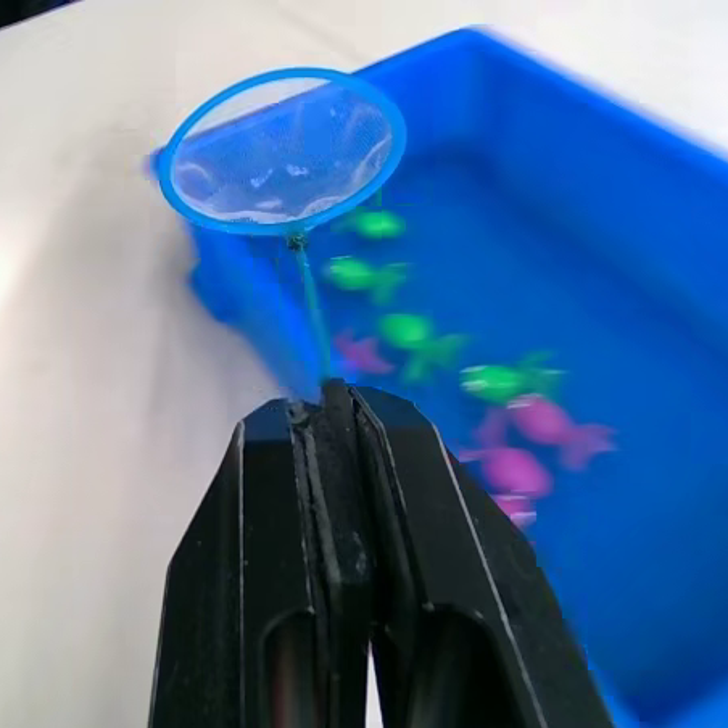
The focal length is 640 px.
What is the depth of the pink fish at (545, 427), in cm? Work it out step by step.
True size ≈ 3.8 cm
Edges: (507, 410), (599, 452)
Size in pixels = sqrt((599 - 507)^2 + (452 - 410)^2) = 101 px
Distance = focal length * true size / size in pixels = 640 * 3.8 / 101 = 24.1 cm
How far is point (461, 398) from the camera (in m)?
0.263
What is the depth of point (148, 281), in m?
0.362
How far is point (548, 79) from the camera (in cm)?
30.9
